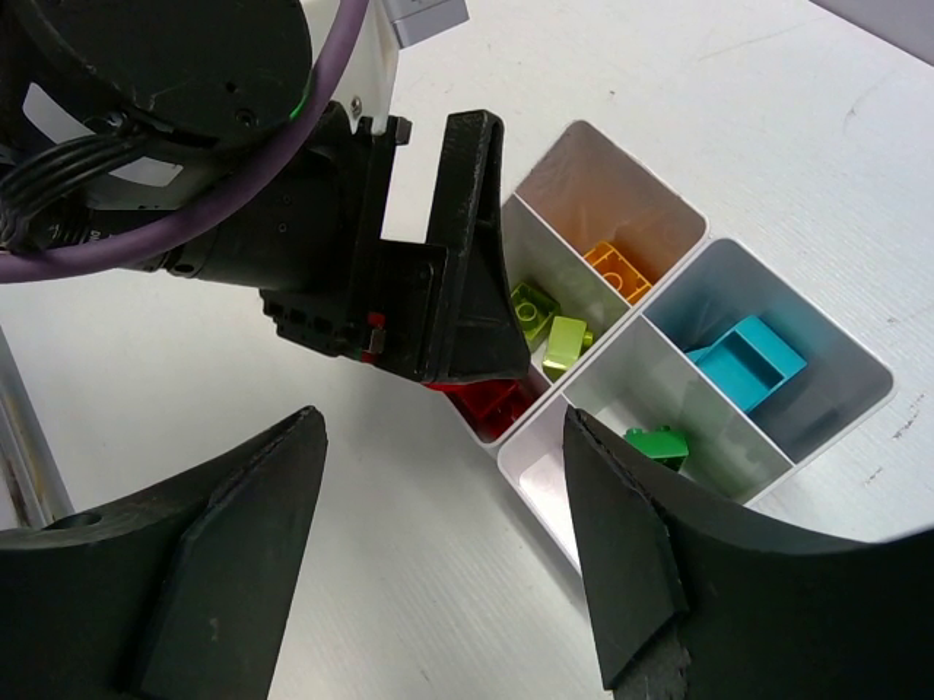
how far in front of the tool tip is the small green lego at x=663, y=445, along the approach 3.1 in
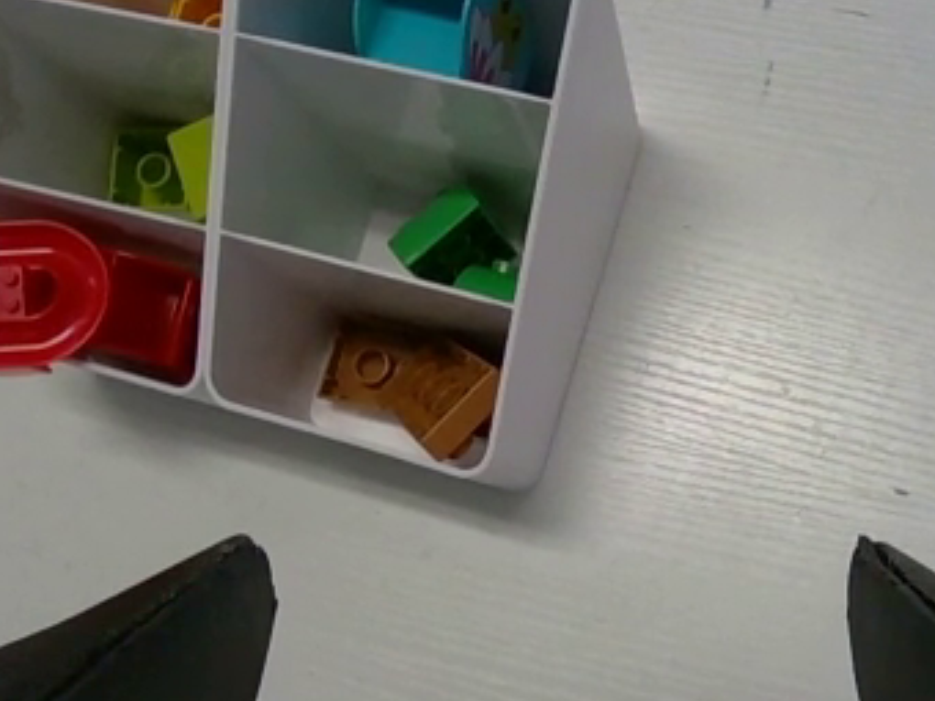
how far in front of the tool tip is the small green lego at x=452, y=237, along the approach 7.6 in
